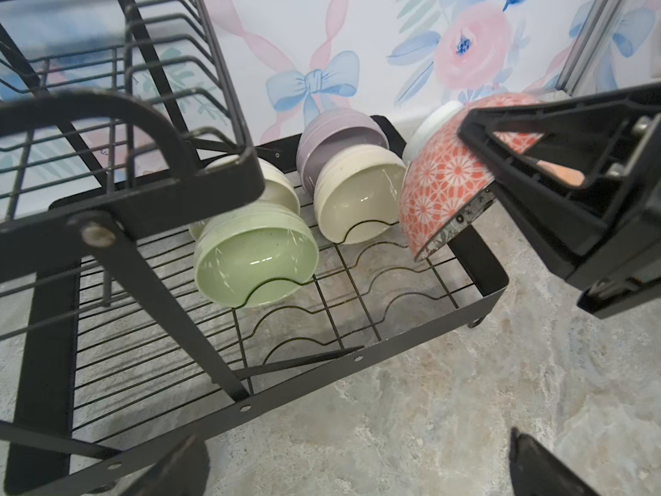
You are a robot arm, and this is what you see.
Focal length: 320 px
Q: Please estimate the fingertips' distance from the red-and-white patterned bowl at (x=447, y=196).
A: roughly 11.4 cm
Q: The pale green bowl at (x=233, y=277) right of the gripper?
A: No
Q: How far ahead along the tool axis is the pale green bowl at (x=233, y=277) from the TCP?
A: Roughly 22.7 cm ahead of the tips.
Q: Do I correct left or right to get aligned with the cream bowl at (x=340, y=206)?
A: For the cream bowl at (x=340, y=206), it's left.
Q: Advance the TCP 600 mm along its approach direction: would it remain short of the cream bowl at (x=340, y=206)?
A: No
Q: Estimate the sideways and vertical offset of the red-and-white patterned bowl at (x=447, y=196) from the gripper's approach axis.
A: You'd move 4.4 cm right and 4.6 cm up.
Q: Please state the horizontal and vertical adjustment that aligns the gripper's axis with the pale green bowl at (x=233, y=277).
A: Move 13.2 cm left and 6.9 cm down.
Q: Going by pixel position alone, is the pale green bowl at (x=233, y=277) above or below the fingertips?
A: In the image, the pale green bowl at (x=233, y=277) is above the fingertips.
